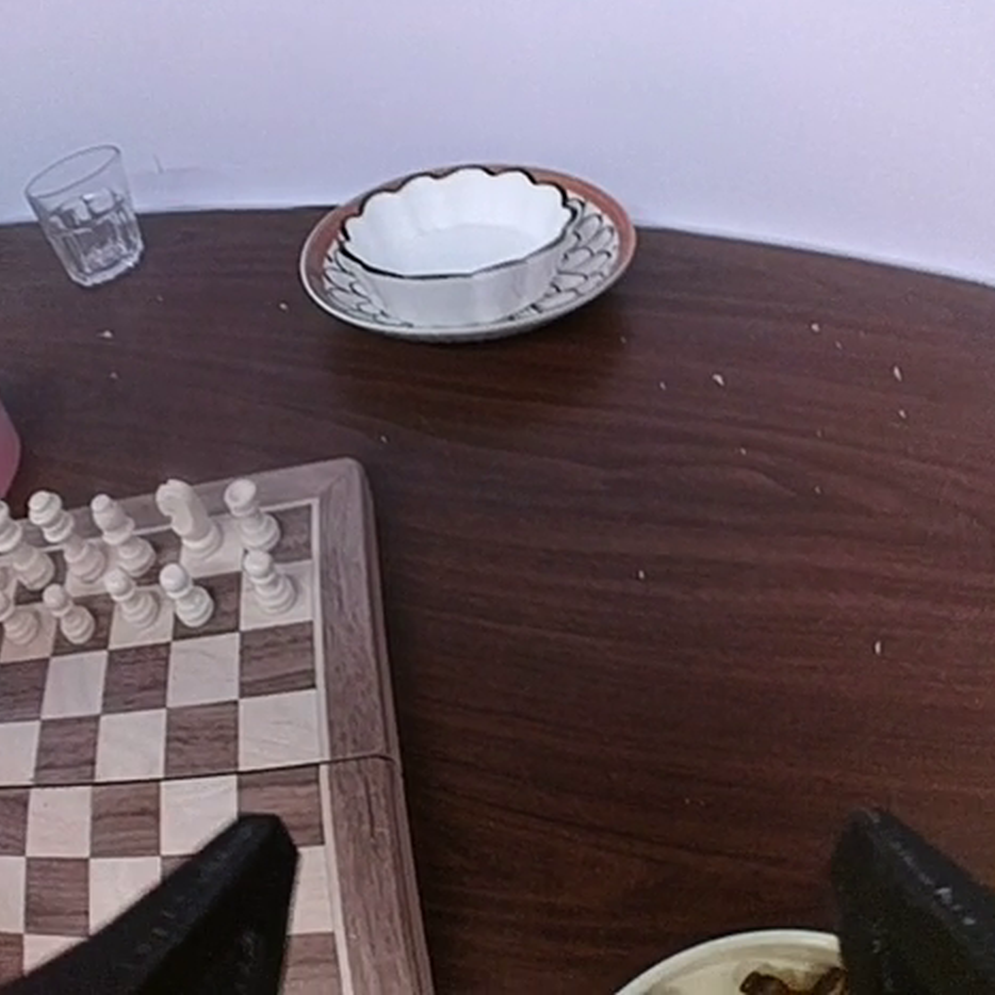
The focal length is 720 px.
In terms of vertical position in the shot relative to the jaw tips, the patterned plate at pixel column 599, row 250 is further up.
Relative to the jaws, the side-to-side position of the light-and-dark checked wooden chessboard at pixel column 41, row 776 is 19.8 centimeters left.
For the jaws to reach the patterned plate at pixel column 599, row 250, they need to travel 2.6 centimeters right, 4.3 centimeters up and 38.2 centimeters forward.
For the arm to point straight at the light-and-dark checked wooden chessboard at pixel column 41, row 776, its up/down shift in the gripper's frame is 10.3 centimeters down.
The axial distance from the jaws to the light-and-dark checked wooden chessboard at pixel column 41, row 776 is 8.6 centimeters.
